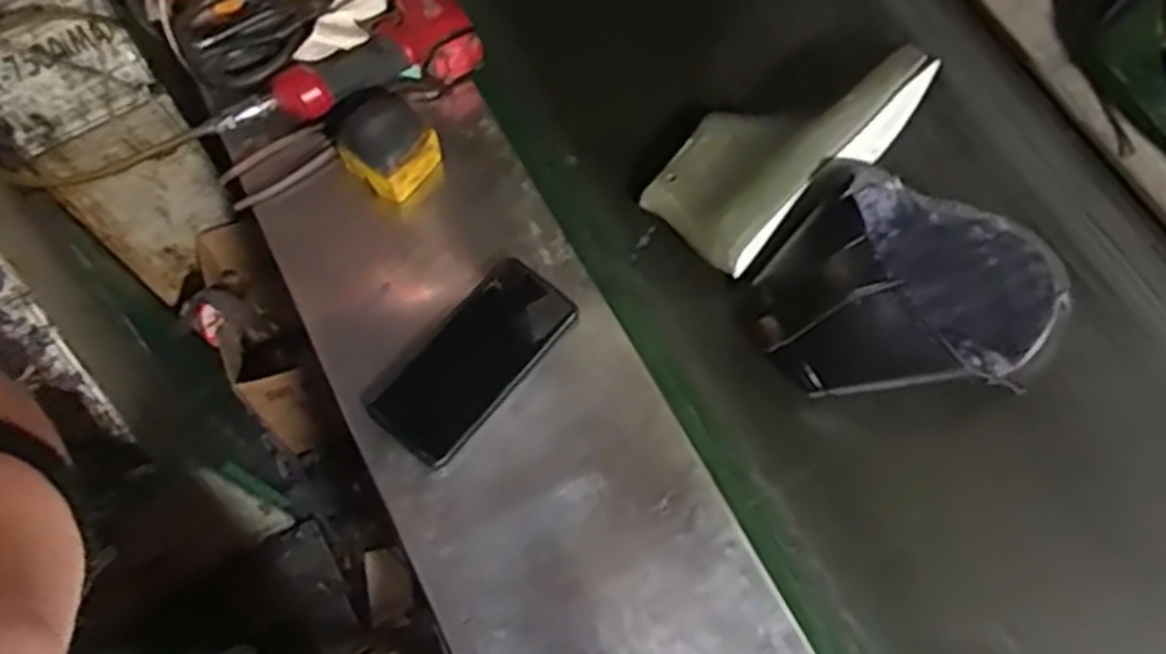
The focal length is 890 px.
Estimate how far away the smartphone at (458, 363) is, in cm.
67.7
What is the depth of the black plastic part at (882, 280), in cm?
71.0
